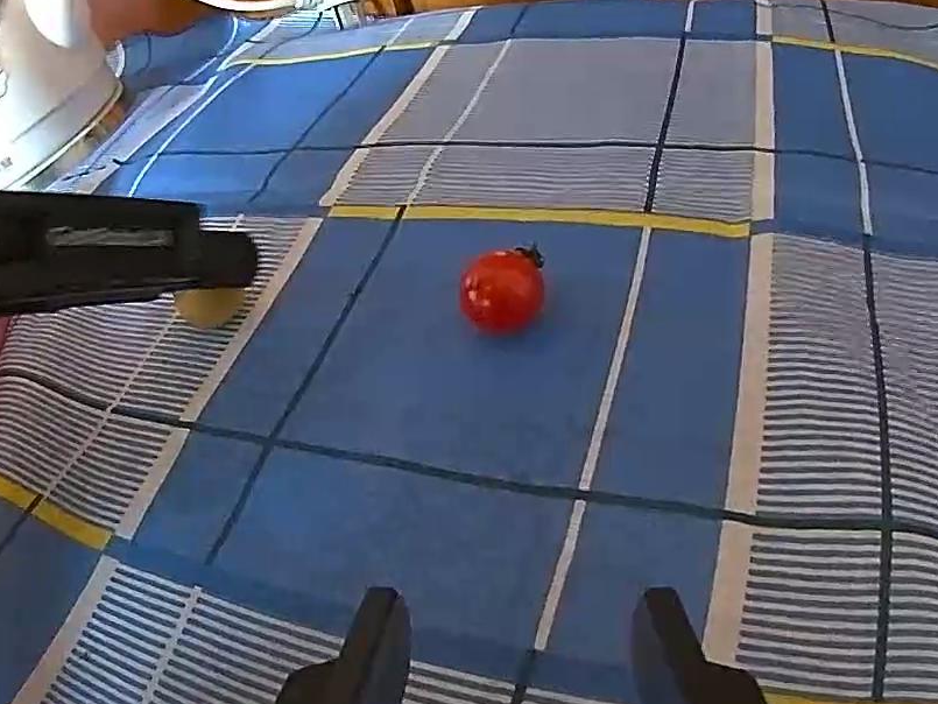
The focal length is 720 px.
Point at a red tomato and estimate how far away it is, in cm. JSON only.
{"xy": [506, 288], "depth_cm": 20.8}
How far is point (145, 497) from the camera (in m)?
0.20
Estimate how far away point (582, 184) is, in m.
0.26
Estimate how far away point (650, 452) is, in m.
0.18
